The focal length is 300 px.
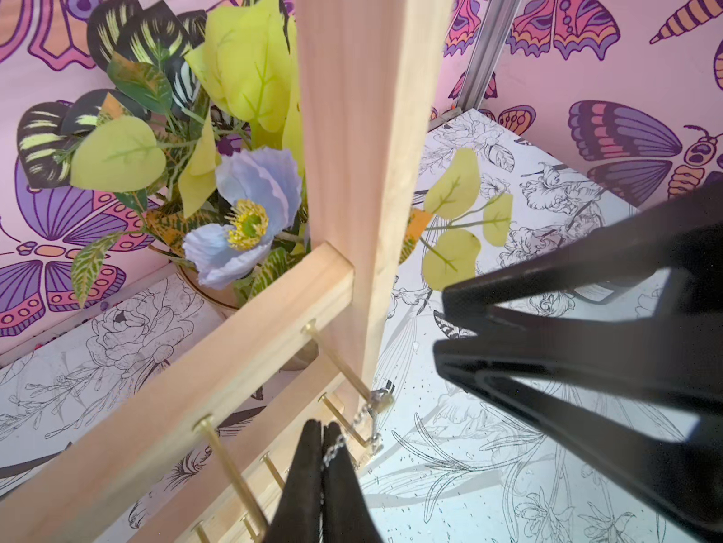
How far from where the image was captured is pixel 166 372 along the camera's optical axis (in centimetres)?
7.8

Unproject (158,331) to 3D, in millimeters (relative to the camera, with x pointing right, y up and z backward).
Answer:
(-252, -69, -349)

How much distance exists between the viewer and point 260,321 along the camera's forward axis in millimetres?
87

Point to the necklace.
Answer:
[341,441]

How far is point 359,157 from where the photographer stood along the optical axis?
0.07 m

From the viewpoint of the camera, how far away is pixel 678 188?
19.82 inches

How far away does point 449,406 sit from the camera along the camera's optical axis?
0.34 metres

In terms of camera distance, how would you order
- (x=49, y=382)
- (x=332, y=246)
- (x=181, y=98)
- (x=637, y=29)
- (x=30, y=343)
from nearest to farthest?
(x=332, y=246), (x=181, y=98), (x=49, y=382), (x=30, y=343), (x=637, y=29)

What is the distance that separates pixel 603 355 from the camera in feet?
0.25

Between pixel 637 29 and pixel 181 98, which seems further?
pixel 637 29

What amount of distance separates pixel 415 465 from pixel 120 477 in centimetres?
29.6

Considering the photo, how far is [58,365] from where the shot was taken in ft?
1.04

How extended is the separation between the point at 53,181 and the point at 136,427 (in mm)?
259

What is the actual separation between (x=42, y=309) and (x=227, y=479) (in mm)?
394

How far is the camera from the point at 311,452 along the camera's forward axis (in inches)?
3.08

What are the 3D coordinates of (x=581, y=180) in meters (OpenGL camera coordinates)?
(0.350, 0.138, -0.538)

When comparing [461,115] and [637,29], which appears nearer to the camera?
[637,29]

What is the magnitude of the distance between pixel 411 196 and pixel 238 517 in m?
0.23
